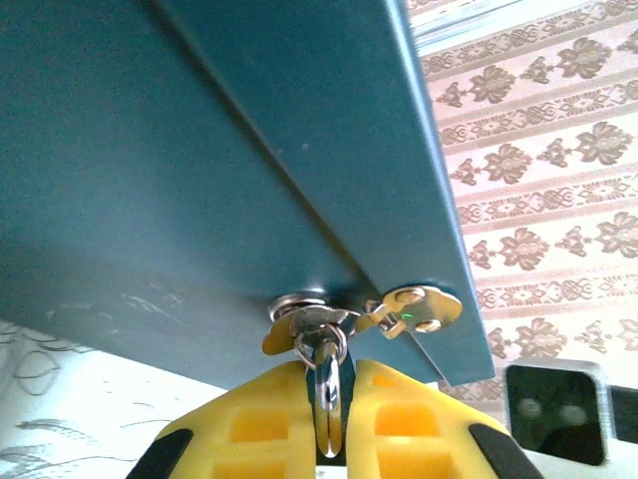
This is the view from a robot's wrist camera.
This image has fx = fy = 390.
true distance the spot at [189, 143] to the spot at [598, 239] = 680 millimeters.
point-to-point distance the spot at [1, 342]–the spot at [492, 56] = 758 millimeters.
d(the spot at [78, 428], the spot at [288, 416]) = 61 millimeters.
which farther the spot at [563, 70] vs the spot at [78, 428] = The spot at [563, 70].
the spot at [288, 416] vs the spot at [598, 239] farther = The spot at [598, 239].
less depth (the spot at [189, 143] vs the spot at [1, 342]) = The spot at [189, 143].
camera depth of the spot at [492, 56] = 658 millimeters.
